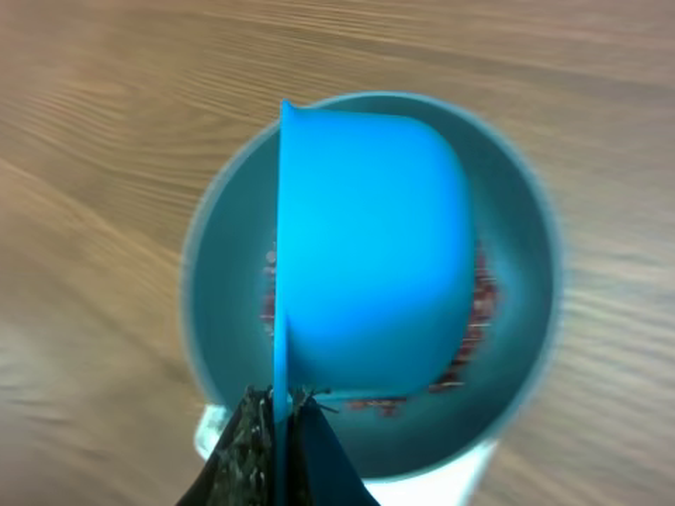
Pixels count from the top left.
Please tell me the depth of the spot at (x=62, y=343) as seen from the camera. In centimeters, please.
Looks like 37.6 centimeters.
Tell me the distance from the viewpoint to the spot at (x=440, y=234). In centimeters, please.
The spot at (x=440, y=234) sits about 10.2 centimeters away.
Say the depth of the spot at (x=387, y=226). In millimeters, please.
Somewhere near 99 millimeters.
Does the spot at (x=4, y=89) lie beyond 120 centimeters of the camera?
No
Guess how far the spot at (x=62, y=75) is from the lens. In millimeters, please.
About 470 millimeters from the camera.
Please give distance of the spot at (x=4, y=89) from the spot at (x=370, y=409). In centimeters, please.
Just about 56.7 centimeters.
